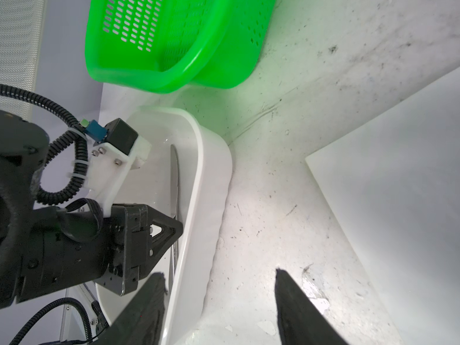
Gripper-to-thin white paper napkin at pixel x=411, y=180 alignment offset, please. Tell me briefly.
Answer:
That's 12.9 centimeters to the right and 2.2 centimeters up.
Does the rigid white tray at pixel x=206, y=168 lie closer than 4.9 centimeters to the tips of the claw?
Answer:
No.
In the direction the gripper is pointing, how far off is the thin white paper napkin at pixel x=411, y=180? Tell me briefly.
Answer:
Looks like 5.0 centimeters.
